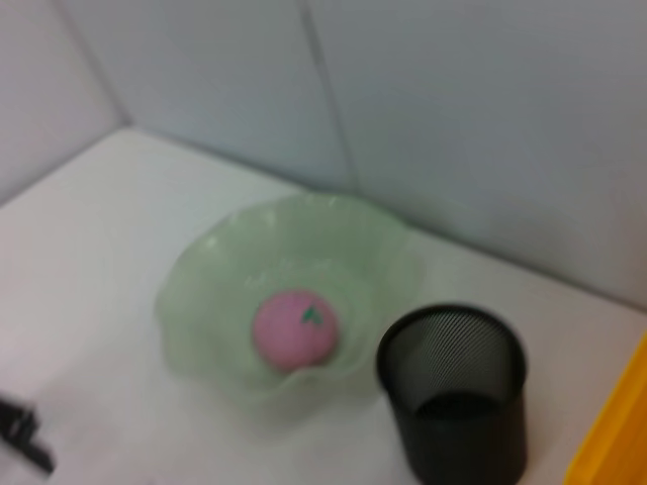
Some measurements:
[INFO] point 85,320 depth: 588 mm.
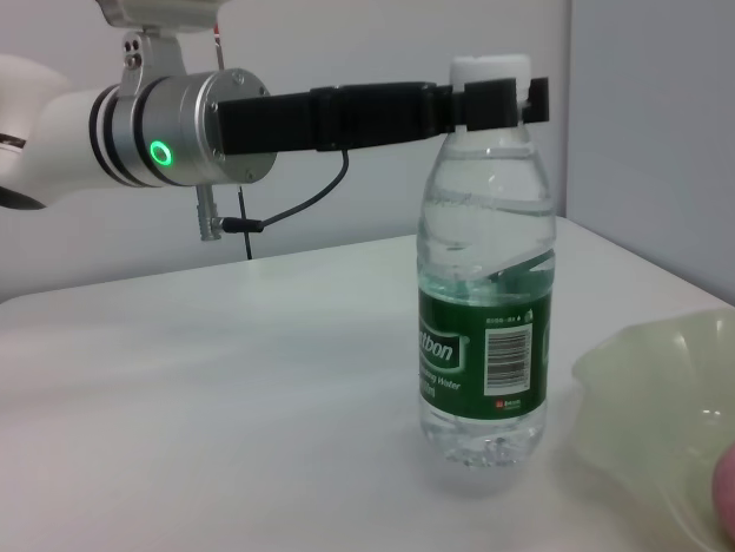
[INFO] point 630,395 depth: 400 mm.
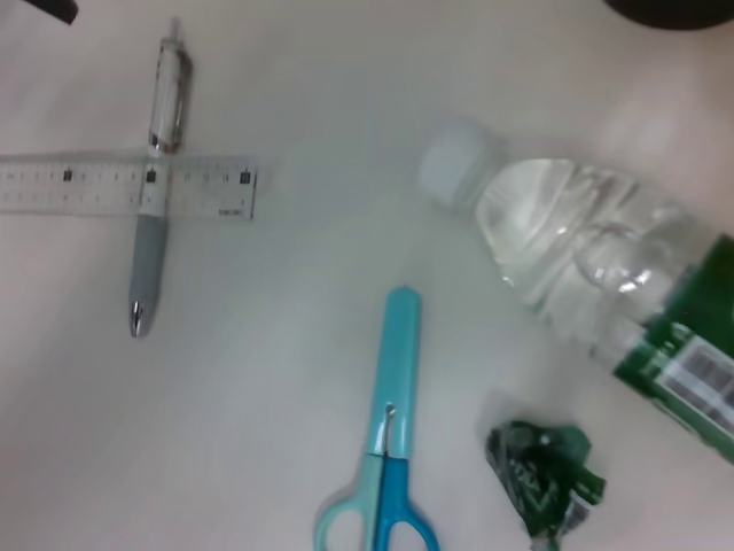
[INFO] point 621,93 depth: 274 mm.
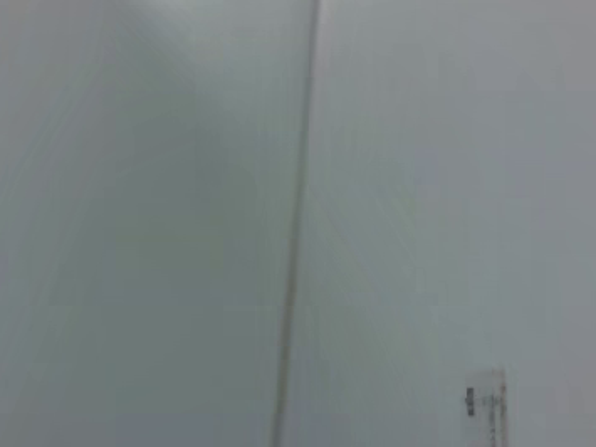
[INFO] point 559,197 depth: 545 mm.
